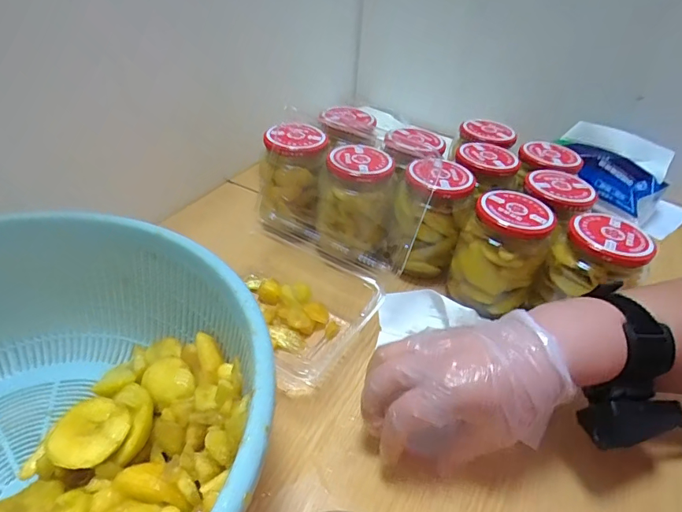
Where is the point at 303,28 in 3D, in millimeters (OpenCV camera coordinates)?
(-69, -421, 829)

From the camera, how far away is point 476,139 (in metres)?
0.550

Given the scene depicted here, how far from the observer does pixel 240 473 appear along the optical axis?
0.667ft

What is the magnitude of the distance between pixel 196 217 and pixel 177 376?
316 mm

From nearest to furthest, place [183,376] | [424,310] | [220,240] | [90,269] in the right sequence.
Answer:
[183,376] → [90,269] → [424,310] → [220,240]

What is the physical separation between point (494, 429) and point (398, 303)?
0.622 feet

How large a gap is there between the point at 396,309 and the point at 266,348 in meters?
0.232

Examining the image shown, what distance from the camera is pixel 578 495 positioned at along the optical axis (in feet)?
1.075

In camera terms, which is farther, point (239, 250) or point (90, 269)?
point (239, 250)

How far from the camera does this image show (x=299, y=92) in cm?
99.9

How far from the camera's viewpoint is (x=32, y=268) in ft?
1.158

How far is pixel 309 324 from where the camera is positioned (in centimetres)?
42.6

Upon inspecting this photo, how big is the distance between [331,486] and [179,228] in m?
0.399

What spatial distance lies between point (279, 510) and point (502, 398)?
168 mm

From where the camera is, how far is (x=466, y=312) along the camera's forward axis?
44.4 cm

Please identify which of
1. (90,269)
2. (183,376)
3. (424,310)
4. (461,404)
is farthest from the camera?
(424,310)

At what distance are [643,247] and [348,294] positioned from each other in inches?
10.82

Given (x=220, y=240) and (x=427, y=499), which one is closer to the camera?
(x=427, y=499)

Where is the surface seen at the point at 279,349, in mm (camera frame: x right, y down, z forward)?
(-56, 86, 411)

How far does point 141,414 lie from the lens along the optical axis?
292 millimetres

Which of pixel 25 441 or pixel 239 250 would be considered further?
pixel 239 250

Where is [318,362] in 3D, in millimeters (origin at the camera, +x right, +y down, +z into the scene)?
(-20, 97, 406)

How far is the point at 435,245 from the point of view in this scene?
0.477 meters
